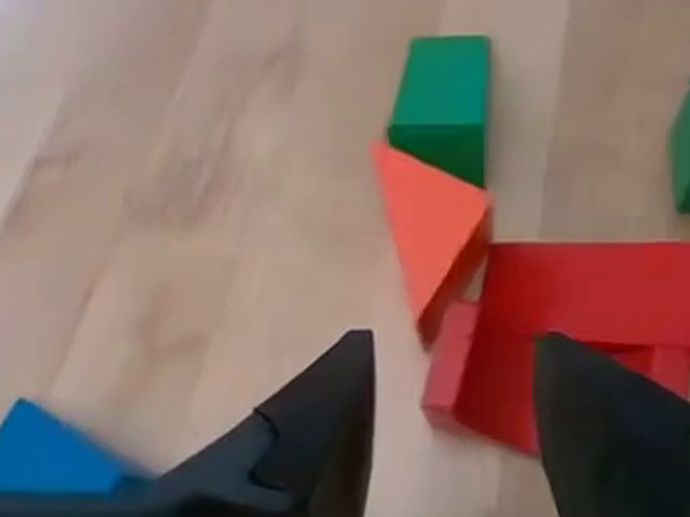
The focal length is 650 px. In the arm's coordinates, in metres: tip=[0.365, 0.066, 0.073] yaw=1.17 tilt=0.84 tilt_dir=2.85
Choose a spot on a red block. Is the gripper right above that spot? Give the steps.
Red block: at (588, 325)
Spot straight below the gripper: (465, 458)
Gap right in the picture ≈ 0.035 m
Gap up in the picture ≈ 0.031 m
Picture right, in the arm's axes = (cos(yaw), sin(yaw)) = (cos(1.17), sin(1.17)) = (0.390, 0.921)
Picture up, in the arm's axes = (-sin(yaw), cos(yaw)) = (-0.921, 0.390)
Move = gap right × picture right + gap up × picture up = 0.035 × (0.390, 0.921) + 0.031 × (-0.921, 0.390) = (-0.015, 0.044) m
Target = tip + move = (0.365, 0.066) + (-0.015, 0.044) = (0.350, 0.110) m
Distance to move = √((-0.015)² + 0.044²) = 0.046 m
Lined up (within 0.02 m)? 0.046 ≥ 0.02, so no
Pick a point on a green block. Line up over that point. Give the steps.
Green block: at (444, 99)
Spot straight below the gripper: (465, 458)
Gap right in the picture ≈ -0.001 m
Gap up in the picture ≈ 0.104 m
Picture right, in the arm's axes = (cos(yaw), sin(yaw)) = (cos(1.17), sin(1.17)) = (0.390, 0.921)
Picture up, in the arm's axes = (-sin(yaw), cos(yaw)) = (-0.921, 0.390)
Move = gap right × picture right + gap up × picture up = -0.001 × (0.390, 0.921) + 0.104 × (-0.921, 0.390) = (-0.096, 0.040) m
Target = tip + move = (0.365, 0.066) + (-0.096, 0.040) = (0.269, 0.106) m
Distance to move = √((-0.096)² + 0.040²) = 0.104 m
Already lined up (within 0.02 m)? 0.104 ≥ 0.02, so no
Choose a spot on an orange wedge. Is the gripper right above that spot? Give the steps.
Orange wedge: at (430, 221)
Spot straight below the gripper: (465, 458)
Gap right in the picture ≈ -0.005 m
Gap up in the picture ≈ 0.056 m
Picture right, in the arm's axes = (cos(yaw), sin(yaw)) = (cos(1.17), sin(1.17)) = (0.390, 0.921)
Picture up, in the arm's axes = (-sin(yaw), cos(yaw)) = (-0.921, 0.390)
Move = gap right × picture right + gap up × picture up = -0.005 × (0.390, 0.921) + 0.056 × (-0.921, 0.390) = (-0.054, 0.017) m
Target = tip + move = (0.365, 0.066) + (-0.054, 0.017) = (0.311, 0.083) m
Distance to move = √((-0.054)² + 0.017²) = 0.057 m
Lined up (within 0.02 m)? 0.057 ≥ 0.02, so no
